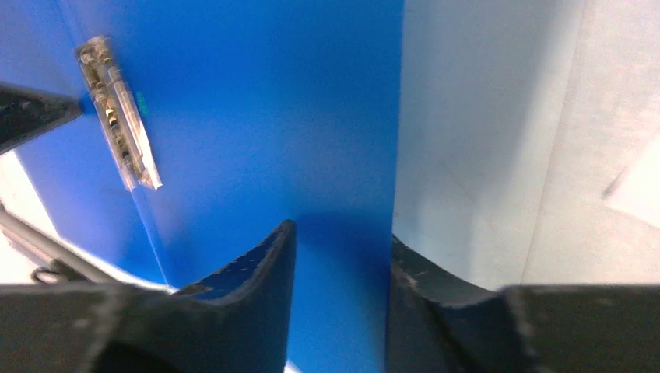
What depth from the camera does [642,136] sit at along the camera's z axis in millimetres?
93

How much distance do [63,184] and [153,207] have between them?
16.8 cm

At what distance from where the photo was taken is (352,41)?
11.3 centimetres

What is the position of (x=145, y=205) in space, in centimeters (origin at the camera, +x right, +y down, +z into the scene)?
(-14.4, 1.3, 25.6)

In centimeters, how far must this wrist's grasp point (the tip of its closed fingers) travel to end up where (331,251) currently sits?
1.1

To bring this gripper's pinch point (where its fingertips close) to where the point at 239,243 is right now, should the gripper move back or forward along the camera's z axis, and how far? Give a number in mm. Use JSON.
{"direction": "forward", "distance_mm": 54}

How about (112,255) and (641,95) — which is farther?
(112,255)

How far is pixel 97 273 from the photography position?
0.409 meters

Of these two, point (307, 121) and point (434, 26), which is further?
point (307, 121)

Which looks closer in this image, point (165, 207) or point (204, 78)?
point (204, 78)

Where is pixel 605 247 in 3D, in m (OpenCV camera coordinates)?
(0.091, 0.020, 0.110)

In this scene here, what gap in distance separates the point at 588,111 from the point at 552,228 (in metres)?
0.041

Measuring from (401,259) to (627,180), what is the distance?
72 millimetres

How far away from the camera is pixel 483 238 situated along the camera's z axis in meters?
0.131

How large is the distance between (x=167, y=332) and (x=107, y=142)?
258 mm

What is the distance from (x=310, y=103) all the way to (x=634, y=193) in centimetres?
11.1

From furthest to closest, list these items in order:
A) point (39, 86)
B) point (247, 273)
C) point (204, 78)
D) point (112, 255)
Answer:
point (112, 255), point (39, 86), point (204, 78), point (247, 273)

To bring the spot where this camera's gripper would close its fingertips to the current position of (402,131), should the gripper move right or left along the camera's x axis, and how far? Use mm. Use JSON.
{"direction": "right", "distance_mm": 28}

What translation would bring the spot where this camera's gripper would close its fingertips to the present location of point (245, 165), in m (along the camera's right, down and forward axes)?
(-0.044, -0.028, 0.021)

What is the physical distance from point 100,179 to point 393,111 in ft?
0.915

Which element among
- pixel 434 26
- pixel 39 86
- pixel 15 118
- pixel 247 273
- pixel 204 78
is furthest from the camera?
pixel 39 86

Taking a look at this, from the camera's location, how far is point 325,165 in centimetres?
13.8

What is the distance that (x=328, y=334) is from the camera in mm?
174

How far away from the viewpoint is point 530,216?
0.388ft

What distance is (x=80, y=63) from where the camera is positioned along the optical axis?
21.1 centimetres

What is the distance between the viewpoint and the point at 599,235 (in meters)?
0.109

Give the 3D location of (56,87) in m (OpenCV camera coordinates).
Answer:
(-0.212, -0.077, 0.254)
